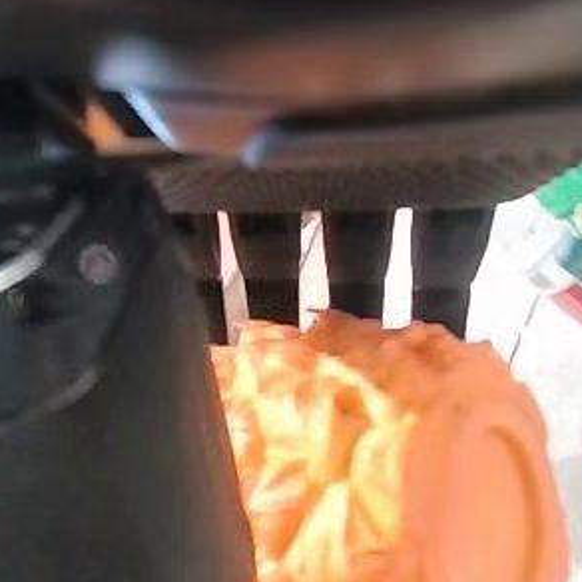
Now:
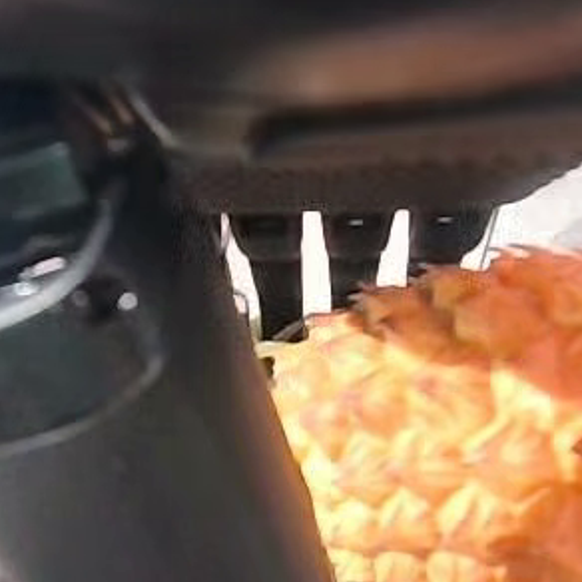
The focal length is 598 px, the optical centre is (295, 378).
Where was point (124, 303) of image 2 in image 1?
moved
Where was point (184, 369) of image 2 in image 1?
on the gripper
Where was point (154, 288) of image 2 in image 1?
on the gripper
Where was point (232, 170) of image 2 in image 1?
on the gripper
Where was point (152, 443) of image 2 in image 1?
on the gripper
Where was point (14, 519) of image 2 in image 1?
on the gripper
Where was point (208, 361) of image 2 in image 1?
on the gripper
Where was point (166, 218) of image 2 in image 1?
on the gripper
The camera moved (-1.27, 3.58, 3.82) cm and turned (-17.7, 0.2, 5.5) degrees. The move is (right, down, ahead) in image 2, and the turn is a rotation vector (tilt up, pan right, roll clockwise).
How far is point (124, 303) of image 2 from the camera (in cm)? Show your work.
Same point in image 1: it moved, so can't triangulate
Estimated depth ≈ 6.0 cm
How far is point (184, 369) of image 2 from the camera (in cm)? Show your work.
Same point in image 1: it moves with the camera, so can't triangulate
Estimated depth ≈ 6.5 cm
